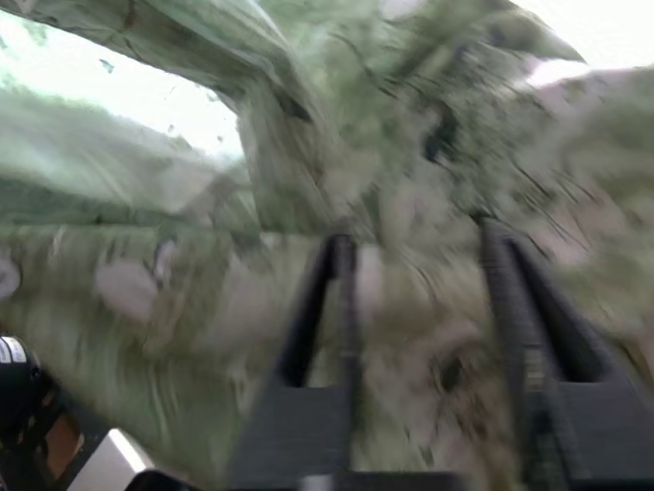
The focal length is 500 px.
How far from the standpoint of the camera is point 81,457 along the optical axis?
49.4cm

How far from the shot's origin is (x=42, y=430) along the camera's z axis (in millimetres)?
542

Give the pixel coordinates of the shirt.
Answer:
[426, 110]

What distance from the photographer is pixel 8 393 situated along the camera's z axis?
52.9 centimetres

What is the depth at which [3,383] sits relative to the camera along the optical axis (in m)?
0.521

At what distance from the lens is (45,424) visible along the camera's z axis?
54.1 cm

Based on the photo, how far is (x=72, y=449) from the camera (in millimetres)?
512

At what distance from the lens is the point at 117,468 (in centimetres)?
45.3
